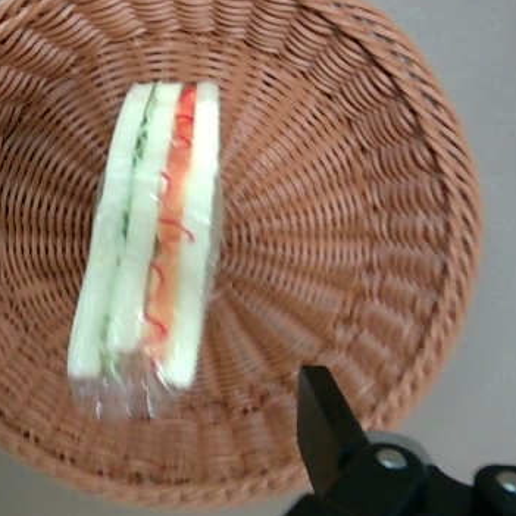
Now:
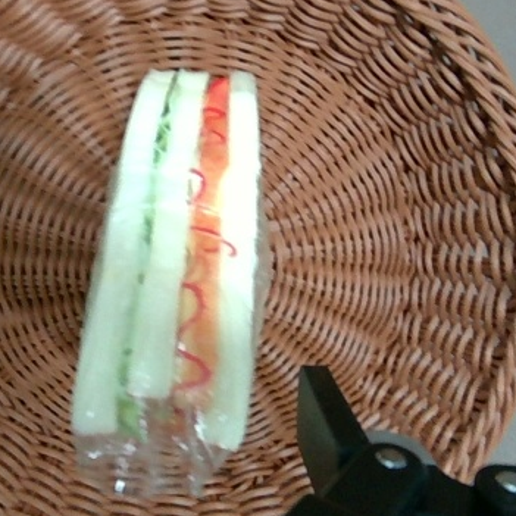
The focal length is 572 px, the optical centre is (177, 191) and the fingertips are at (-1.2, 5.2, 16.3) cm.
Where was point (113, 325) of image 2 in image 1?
[97, 298]
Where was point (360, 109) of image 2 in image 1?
[318, 101]
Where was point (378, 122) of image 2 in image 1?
[335, 111]
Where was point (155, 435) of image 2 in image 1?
[127, 377]
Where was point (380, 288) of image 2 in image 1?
[342, 251]
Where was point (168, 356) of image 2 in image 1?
[136, 320]
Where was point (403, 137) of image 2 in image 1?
[357, 123]
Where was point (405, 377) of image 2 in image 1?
[366, 324]
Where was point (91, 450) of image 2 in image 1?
[81, 388]
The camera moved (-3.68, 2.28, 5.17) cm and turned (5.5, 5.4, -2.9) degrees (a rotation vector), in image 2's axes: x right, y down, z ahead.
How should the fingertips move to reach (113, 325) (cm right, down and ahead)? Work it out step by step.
Match in image 1: (97, 298)
Lens distortion: small
Without the rotation = (97, 298) rotated by (-5.5, -5.4, 2.9) degrees = (32, 353)
Disparity in x = 32 - 113 = -81 px
Pixels from centre = 32 - 177 = -145 px
Depth = (focal length × move right - pixels from centre × move ahead) / disparity = (572 × (-3.68) - (-145) × 5.17) / (-81) = (-2104.96 - (-749.65)) / (-81) = -1355.31 / (-81) = 16.7 cm
Right of the camera = (x - centre x) × depth / focal length = (113 - 177) × 16.7 / 572 = -1.9 cm
Down from the camera = (y - centre y) × depth / focal length = (325 - 191) × 16.7 / 572 = 3.9 cm
Offset = (right, down, depth) - fingertips = (-1.9, 3.9, 16.7) - (-1.2, 5.2, 16.3) = (-0.7, -1.3, 0.4) cm
Between the fingers? maybe
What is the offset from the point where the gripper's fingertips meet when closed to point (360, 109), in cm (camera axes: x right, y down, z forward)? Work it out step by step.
Match in image 1: (318, 101)
Lens distortion: small
Without the rotation = (318, 101) rotated by (-5.5, -5.4, 2.9) degrees = (264, 163)
Disparity in x = 264 - 360 = -96 px
Pixels from centre = 264 - 177 = 87 px
Depth = (focal length × move right - pixels from centre × move ahead) / disparity = (572 × (-3.68) - 87 × 5.17) / (-96) = (-2104.96 - 449.79) / (-96) = -2554.75 / (-96) = 26.6 cm
Right of the camera = (x - centre x) × depth / focal length = (360 - 177) × 26.6 / 572 = 8.5 cm
Down from the camera = (y - centre y) × depth / focal length = (109 - 191) × 26.6 / 572 = -3.8 cm
Offset = (right, down, depth) - fingertips = (8.5, -3.8, 26.6) - (-1.2, 5.2, 16.3) = (9.7, -9.0, 10.3) cm
Between the fingers? no
